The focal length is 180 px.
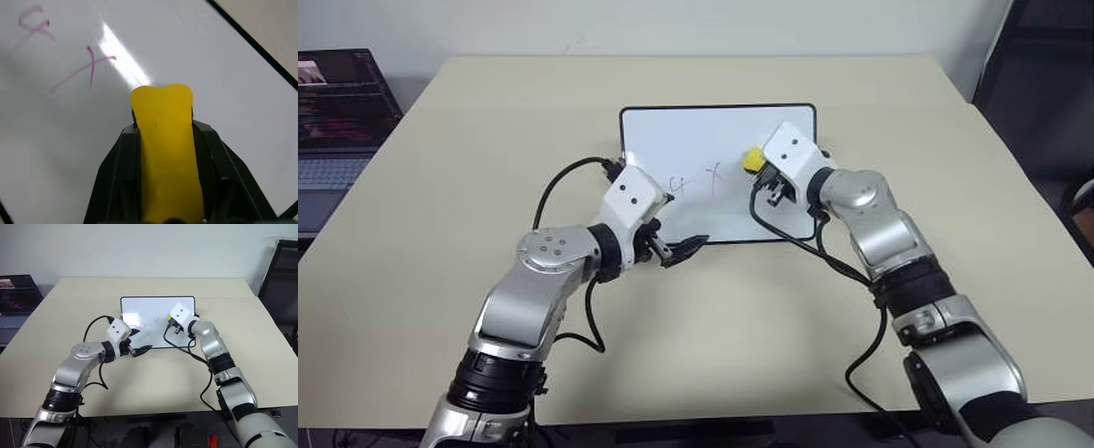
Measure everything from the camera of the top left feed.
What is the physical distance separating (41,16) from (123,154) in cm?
13.3

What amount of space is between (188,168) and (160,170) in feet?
0.039

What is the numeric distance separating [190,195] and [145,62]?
0.301 ft

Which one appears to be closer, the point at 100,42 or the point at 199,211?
the point at 199,211

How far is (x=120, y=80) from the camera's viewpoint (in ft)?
0.429

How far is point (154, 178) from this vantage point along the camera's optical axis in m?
0.078

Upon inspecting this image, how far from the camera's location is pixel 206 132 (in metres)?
0.081

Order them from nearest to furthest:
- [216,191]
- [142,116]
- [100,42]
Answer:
[216,191] < [142,116] < [100,42]

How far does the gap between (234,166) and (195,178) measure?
0.018 m

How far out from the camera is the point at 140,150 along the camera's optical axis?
0.083 m

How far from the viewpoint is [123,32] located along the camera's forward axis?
0.438ft

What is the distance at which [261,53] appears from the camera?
0.127 meters

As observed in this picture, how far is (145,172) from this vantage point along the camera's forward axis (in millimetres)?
79

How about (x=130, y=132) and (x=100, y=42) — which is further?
(x=100, y=42)

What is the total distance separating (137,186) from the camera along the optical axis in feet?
0.208

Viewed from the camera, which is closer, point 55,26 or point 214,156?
point 214,156

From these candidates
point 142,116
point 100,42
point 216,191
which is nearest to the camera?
point 216,191

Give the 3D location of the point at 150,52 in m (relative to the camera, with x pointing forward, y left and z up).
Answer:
(0.132, -0.002, 0.043)

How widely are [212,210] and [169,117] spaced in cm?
4.4

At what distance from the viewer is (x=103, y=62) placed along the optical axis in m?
0.132

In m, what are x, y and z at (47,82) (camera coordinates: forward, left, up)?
(0.132, 0.072, 0.021)

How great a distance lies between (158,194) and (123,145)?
0.025 metres

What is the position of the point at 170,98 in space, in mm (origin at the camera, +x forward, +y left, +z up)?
(96, -12, 7)
